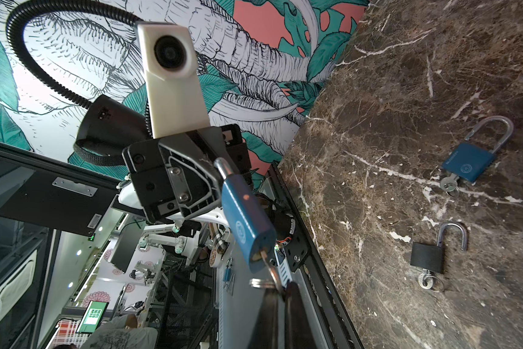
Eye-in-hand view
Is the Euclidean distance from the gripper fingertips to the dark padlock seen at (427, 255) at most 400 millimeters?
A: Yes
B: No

A: Yes

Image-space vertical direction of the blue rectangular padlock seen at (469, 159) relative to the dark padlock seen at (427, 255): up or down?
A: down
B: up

B: up

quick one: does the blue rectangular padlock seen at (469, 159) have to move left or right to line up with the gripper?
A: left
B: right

A: left

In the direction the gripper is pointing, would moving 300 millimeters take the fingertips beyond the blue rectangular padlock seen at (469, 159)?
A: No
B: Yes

B: Yes

